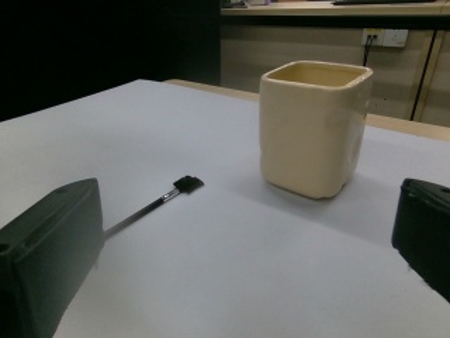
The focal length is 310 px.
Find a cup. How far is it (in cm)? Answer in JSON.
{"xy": [314, 92], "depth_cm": 23.8}
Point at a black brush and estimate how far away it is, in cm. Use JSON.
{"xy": [189, 183], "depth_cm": 32.6}
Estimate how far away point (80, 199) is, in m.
0.072
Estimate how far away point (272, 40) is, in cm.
160.2
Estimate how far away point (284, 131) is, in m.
0.270
